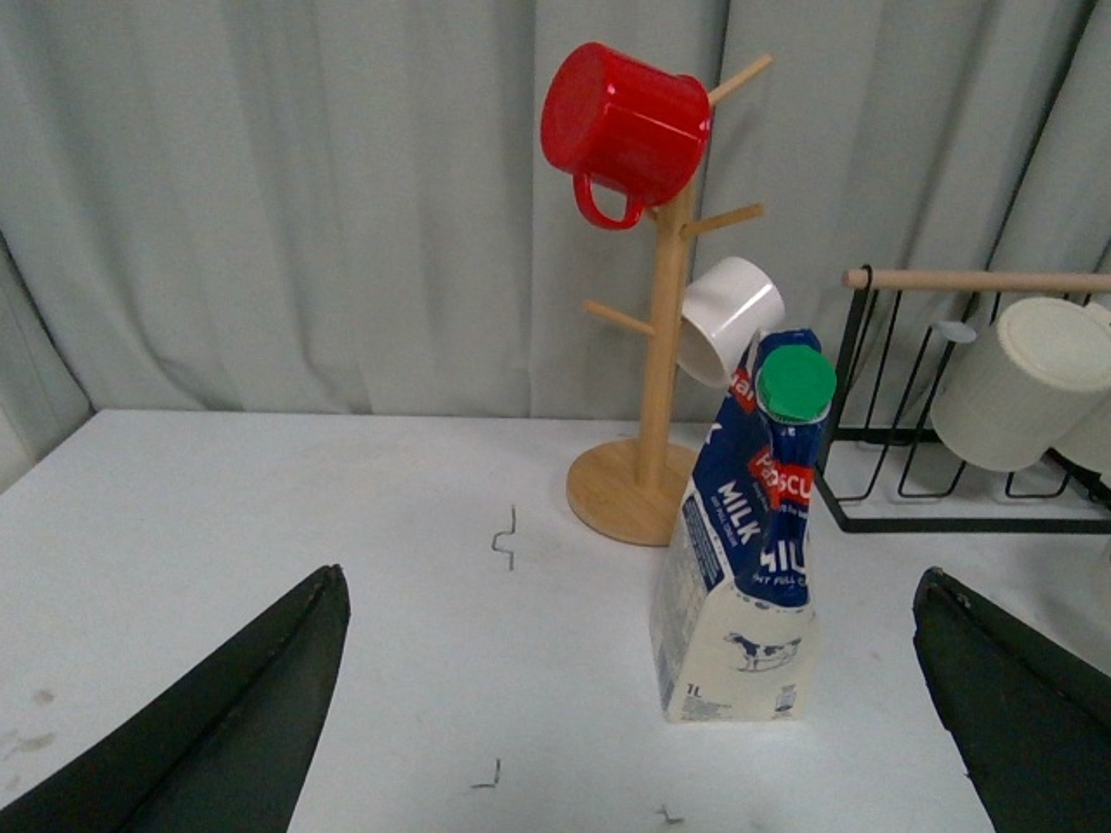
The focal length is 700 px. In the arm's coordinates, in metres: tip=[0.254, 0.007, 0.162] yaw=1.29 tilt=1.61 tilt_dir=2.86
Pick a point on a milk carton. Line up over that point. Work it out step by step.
Milk carton: pixel (743, 573)
Where the gripper would land: below the image
Offset right in the image ≈ 0.080 m
Offset up in the image ≈ 0.163 m
Image right, in the arm's axes = (cos(yaw), sin(yaw)) = (cos(1.29), sin(1.29)) = (0.277, 0.961)
Image up, in the arm's axes = (-sin(yaw), cos(yaw)) = (-0.961, 0.277)
Move = offset right × image right + offset up × image up = 0.080 × (0.277, 0.961) + 0.163 × (-0.961, 0.277) = (-0.134, 0.122) m
New position = tip + move = (0.254, 0.007) + (-0.134, 0.122) = (0.120, 0.129) m
Length of the move = √((-0.134)² + 0.122²) = 0.181 m
Lined up already (within 0.02 m)? 0.181 ≥ 0.02, so no
